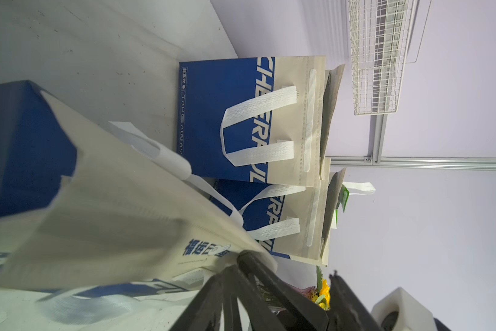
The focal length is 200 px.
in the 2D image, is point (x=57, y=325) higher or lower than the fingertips Lower.
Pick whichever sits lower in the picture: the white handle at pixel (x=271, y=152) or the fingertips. The fingertips.
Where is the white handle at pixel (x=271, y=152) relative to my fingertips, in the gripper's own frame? 0.9 cm to the left, 2.7 cm down, 22.7 cm forward.
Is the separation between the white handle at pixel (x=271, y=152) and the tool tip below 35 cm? Yes.
